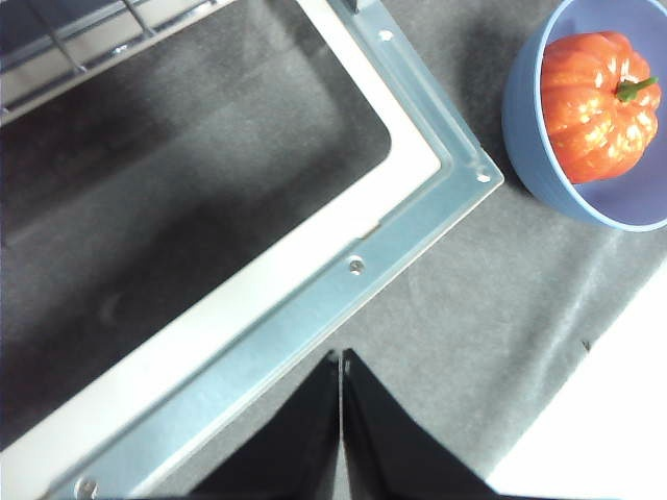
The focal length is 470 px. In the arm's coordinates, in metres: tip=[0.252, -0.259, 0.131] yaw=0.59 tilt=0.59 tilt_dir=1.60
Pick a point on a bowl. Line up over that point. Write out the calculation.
Bowl: at (628, 202)
Where the gripper would land: (289, 336)
Gap right in the image ≈ 0.213 m
Gap up in the image ≈ 0.075 m
Image right, in the arm's axes = (cos(yaw), sin(yaw)) = (cos(0.59), sin(0.59)) = (0.831, 0.556)
Image up, in the arm's axes = (-sin(yaw), cos(yaw)) = (-0.556, 0.831)
Move = gap right * image right + gap up * image up = 0.213 * (0.831, 0.556) + 0.075 * (-0.556, 0.831) = (0.135, 0.181) m
Goal = tip + move = (0.252, -0.259) + (0.135, 0.181) = (0.387, -0.078) m
Length of the move = sqrt(0.135^2 + 0.181^2) = 0.226 m
Lined up already (within 0.02 m)? 0.226 >= 0.02, so no
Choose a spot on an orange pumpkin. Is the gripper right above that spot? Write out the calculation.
Orange pumpkin: at (600, 94)
Where the gripper would land: (289, 336)
Gap right in the image ≈ 0.160 m
Gap up in the image ≈ 0.122 m
Image right, in the arm's axes = (cos(yaw), sin(yaw)) = (cos(0.59), sin(0.59)) = (0.831, 0.556)
Image up, in the arm's axes = (-sin(yaw), cos(yaw)) = (-0.556, 0.831)
Move = gap right * image right + gap up * image up = 0.160 * (0.831, 0.556) + 0.122 * (-0.556, 0.831) = (0.065, 0.190) m
Goal = tip + move = (0.252, -0.259) + (0.065, 0.190) = (0.317, -0.069) m
Length of the move = sqrt(0.065^2 + 0.190^2) = 0.201 m
Lined up (within 0.02 m)? 0.201 >= 0.02, so no
